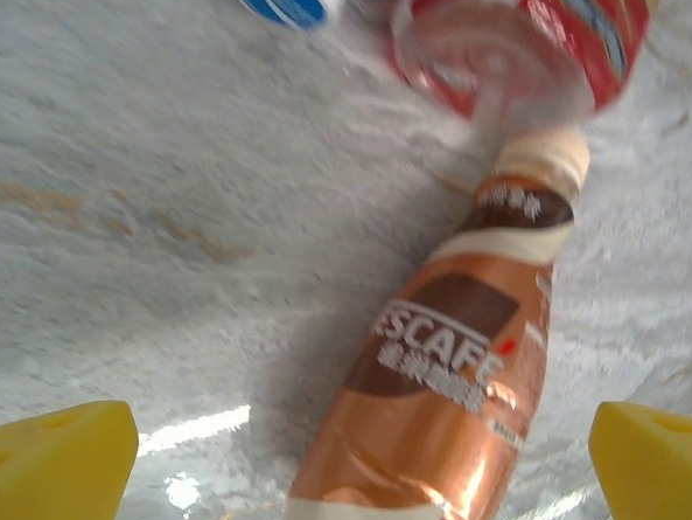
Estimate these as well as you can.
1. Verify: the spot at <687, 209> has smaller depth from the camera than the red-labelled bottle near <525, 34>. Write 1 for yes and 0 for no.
0
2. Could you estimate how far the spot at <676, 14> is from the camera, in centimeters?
21.9
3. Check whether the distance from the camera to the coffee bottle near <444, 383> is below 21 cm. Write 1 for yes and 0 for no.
1
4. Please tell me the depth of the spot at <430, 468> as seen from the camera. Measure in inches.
4.8
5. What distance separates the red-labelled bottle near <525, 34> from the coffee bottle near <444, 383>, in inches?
3.9
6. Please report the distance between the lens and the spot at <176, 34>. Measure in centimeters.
14.5
